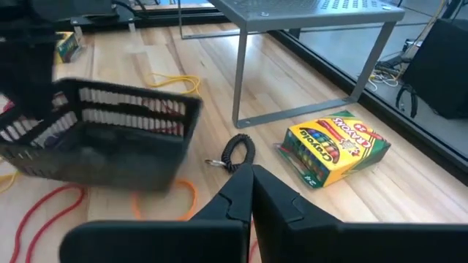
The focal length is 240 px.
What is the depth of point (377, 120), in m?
0.348
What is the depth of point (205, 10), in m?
0.609
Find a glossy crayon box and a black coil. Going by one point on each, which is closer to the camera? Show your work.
Glossy crayon box: pixel (337, 145), depth: about 26.0 cm
Black coil: pixel (241, 138), depth: about 28.7 cm
Depths: 26.0 < 28.7
Closer to the camera: glossy crayon box
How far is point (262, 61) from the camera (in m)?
0.464
